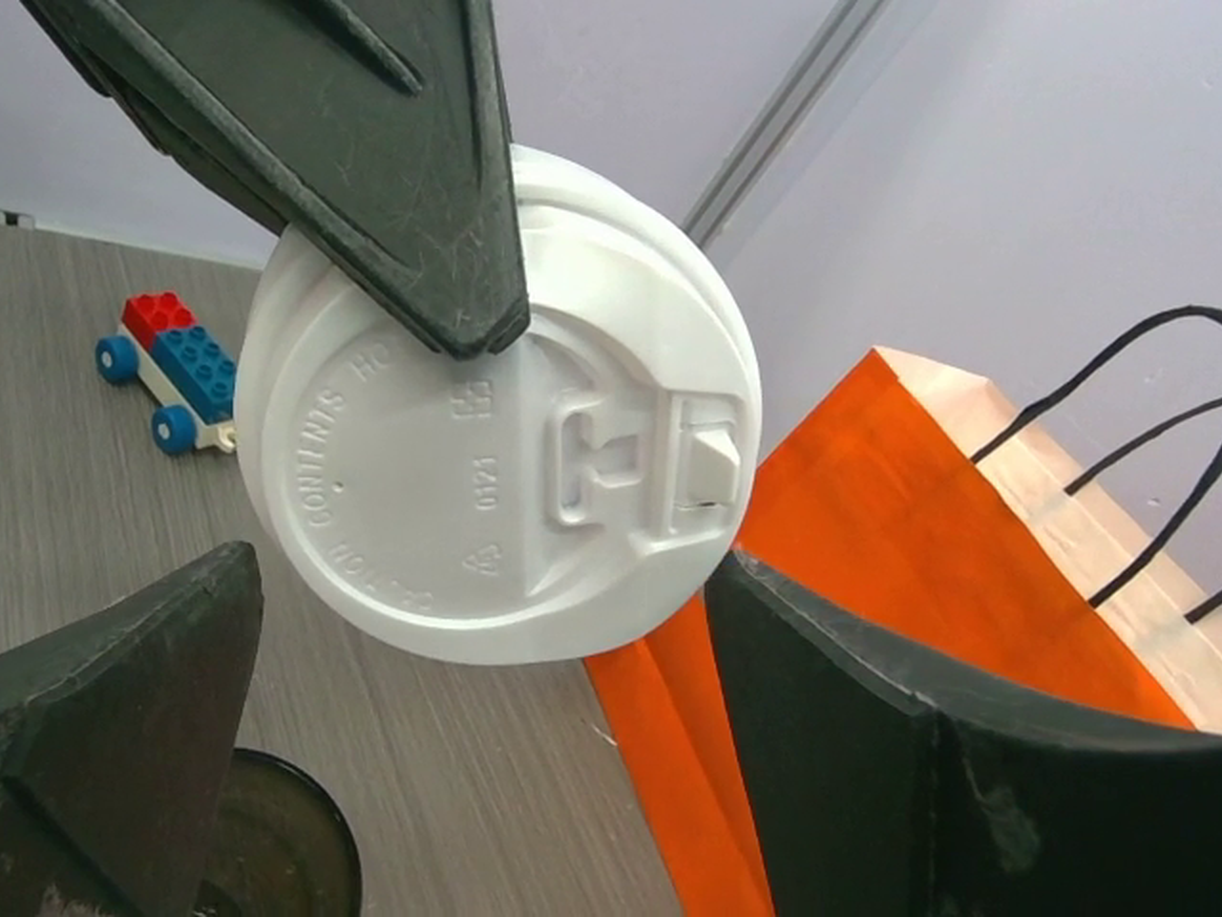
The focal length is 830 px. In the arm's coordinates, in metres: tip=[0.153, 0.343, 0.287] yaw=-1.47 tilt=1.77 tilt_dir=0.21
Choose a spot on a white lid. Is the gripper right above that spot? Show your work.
White lid: pixel (499, 495)
Spot straight below the gripper: (481, 568)
Gap right in the image ≈ -0.008 m, ignoring height (the point only appears right of the landing spot because of the viewpoint)
Gap up in the image ≈ -0.009 m, ignoring height (the point only appears above the landing spot because of the viewpoint)
Image right, in the arm's axes = (cos(yaw), sin(yaw)) = (cos(-1.47), sin(-1.47)) = (0.101, -0.995)
Image up, in the arm's axes = (-sin(yaw), cos(yaw)) = (0.995, 0.101)
Move = gap right · image right + gap up · image up = -0.008 · (0.101, -0.995) + (-0.009) · (0.995, 0.101) = (-0.010, 0.007) m
Goal = tip + move = (0.153, 0.343) + (-0.010, 0.007) = (0.143, 0.350) m
Distance to move = √((-0.010)² + 0.007²) = 0.012 m
Lined up (within 0.02 m)? 0.012 < 0.02, so yes
